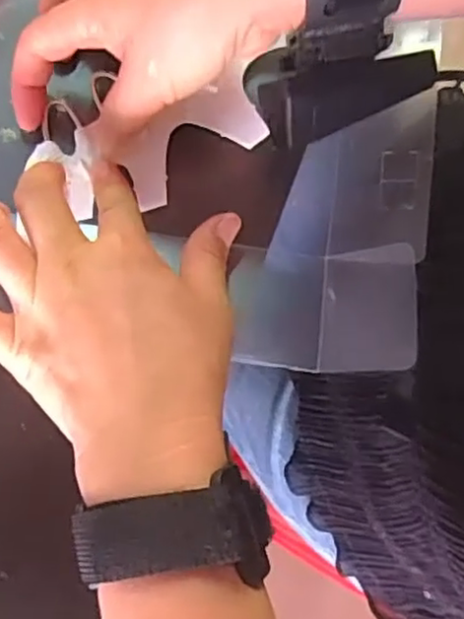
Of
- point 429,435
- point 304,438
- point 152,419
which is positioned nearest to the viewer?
point 152,419

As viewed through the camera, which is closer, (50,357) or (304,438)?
(50,357)

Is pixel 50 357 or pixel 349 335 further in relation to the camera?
pixel 349 335

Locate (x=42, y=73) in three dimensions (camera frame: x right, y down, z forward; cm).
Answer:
(-8.7, -10.8, 29.3)

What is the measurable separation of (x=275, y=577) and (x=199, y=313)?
86.9 cm

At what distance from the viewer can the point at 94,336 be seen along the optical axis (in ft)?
0.766

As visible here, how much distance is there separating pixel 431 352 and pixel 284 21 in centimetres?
14.8

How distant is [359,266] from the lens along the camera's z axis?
12.15 inches

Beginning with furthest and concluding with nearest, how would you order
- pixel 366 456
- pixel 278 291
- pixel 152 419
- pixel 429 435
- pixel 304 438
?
pixel 304 438 → pixel 366 456 → pixel 278 291 → pixel 429 435 → pixel 152 419

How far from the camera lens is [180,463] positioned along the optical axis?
0.699 ft

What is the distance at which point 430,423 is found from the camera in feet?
0.903

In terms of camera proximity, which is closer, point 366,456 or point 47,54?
point 47,54

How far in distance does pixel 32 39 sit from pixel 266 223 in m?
0.160

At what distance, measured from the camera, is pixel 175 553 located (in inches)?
7.76

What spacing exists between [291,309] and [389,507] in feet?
0.417

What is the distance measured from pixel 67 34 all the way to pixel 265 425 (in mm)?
288

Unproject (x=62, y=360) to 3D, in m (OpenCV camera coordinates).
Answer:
(-0.061, 0.018, 0.237)

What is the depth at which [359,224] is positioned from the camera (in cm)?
31.4

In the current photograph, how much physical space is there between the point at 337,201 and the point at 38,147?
14.5cm

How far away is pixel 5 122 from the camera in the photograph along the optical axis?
1.036 ft

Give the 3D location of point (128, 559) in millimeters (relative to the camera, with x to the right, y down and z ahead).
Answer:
(-31, 74, 200)

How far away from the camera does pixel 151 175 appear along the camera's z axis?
1.022ft

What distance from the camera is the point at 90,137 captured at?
1.016 feet
